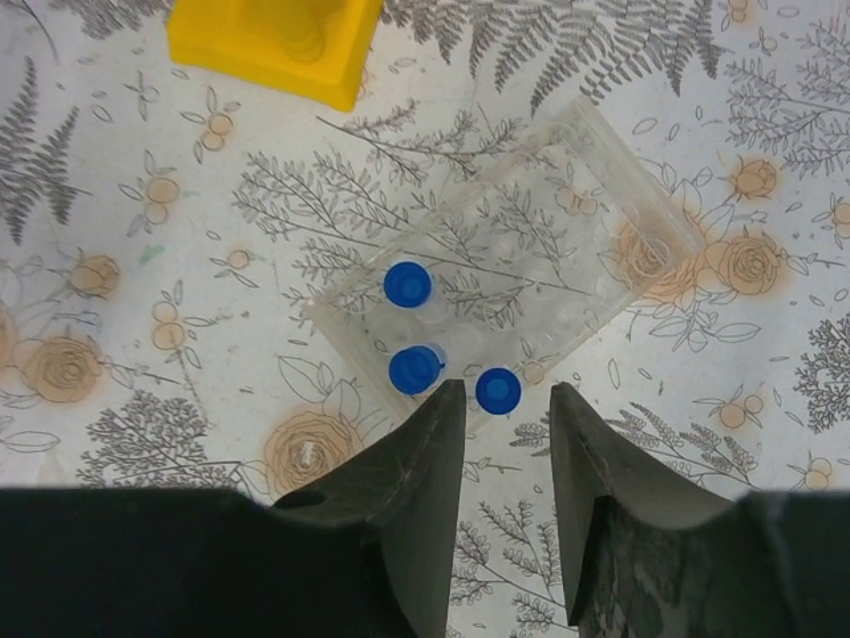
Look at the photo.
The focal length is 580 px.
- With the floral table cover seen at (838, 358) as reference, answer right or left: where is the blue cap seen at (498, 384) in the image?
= left
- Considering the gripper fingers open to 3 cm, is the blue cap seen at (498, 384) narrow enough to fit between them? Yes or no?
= Yes.
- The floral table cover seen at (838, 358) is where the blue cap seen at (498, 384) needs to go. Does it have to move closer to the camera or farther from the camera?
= farther
